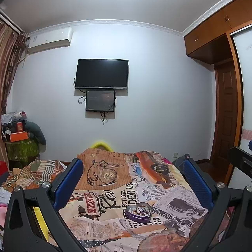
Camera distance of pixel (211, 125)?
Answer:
It's about 198.2 centimeters away.
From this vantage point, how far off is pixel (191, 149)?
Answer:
Estimated at 197.5 centimeters.
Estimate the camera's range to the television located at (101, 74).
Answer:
The television located at (101, 74) sits about 155.0 centimeters away.
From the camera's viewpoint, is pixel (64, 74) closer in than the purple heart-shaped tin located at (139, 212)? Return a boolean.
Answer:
False
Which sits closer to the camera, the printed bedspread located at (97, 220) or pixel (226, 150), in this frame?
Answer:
The printed bedspread located at (97, 220) is the nearer one.
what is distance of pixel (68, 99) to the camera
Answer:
158.8 centimeters, roughly.
